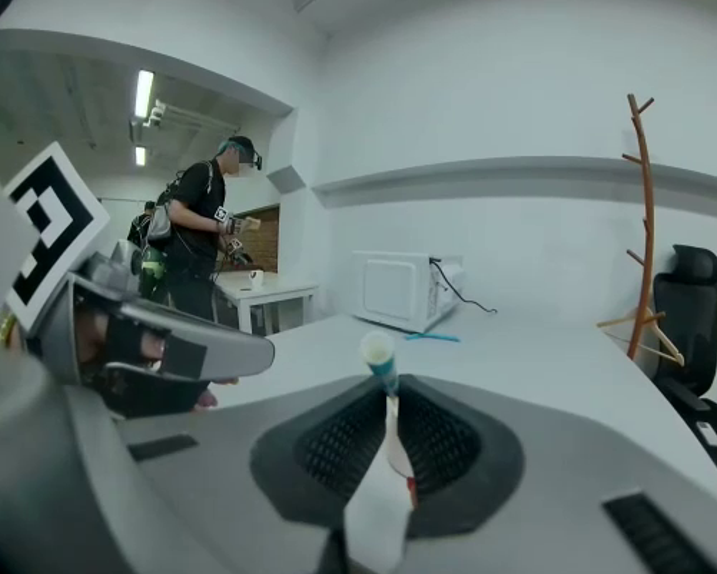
Prompt: Q: distance between the surface at x=493, y=341 and the surface at x=451, y=348? [centimetres]
Response: 15.4 cm

Prompt: Tell me which of the surface at x=451, y=348 and the surface at x=421, y=96 sits nearer to the lens.
Response: the surface at x=451, y=348

Prompt: Which of these is closer to the viewer: the surface at x=395, y=78 or the surface at x=511, y=319?
Response: the surface at x=511, y=319

Prompt: I want to know how far the surface at x=493, y=341 is from the camera. [centimetres]
Response: 58.4 cm

Prompt: What's the distance to the surface at x=427, y=231 from the camera position? [centimetres]
Response: 119.0 cm

